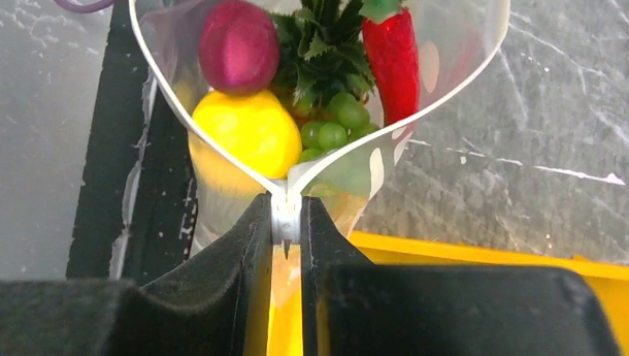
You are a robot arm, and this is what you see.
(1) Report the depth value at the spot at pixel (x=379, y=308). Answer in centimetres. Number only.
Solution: 3.3
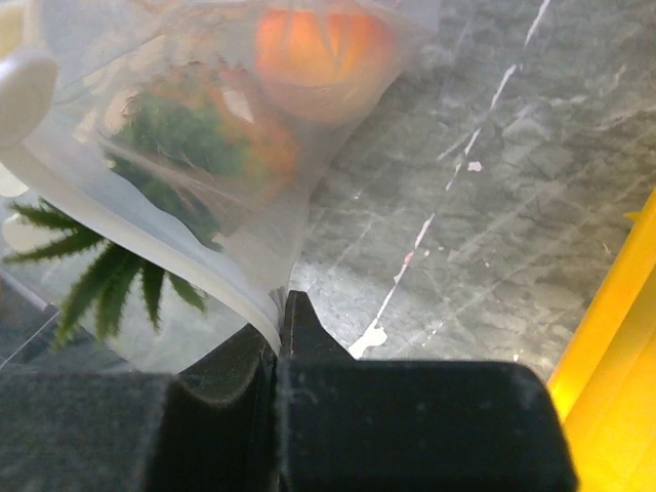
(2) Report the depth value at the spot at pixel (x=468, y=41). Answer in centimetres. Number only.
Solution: 27.5
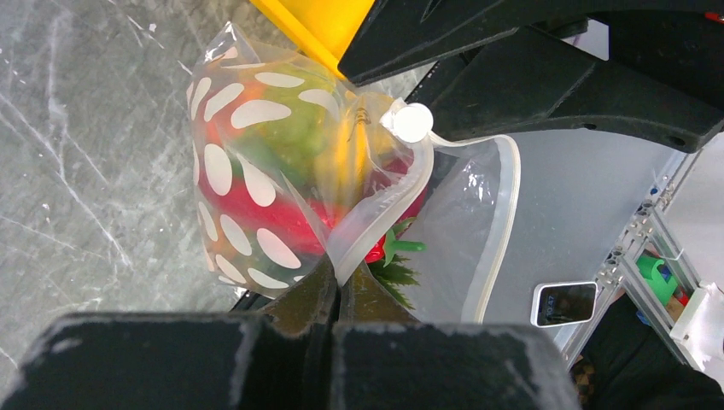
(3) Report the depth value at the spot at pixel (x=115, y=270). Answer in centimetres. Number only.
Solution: 38.4
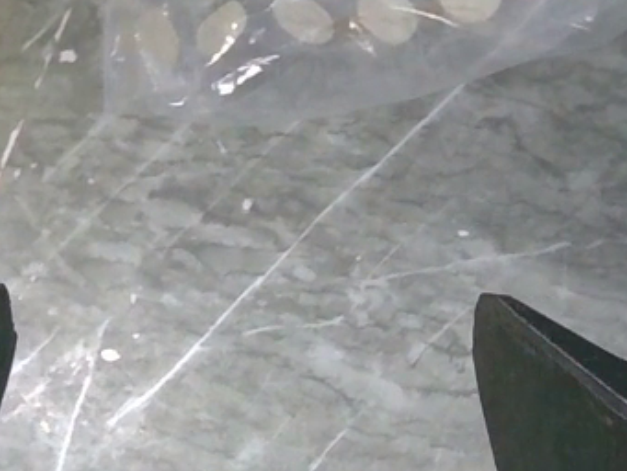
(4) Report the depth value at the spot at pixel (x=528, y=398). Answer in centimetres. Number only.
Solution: 11.9
